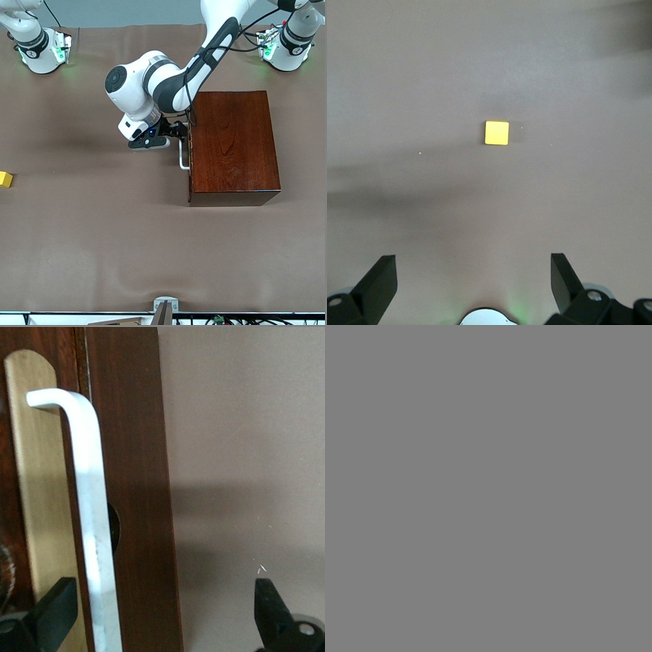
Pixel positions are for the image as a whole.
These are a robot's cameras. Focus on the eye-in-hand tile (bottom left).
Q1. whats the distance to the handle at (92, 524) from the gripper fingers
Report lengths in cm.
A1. about 6.1 cm

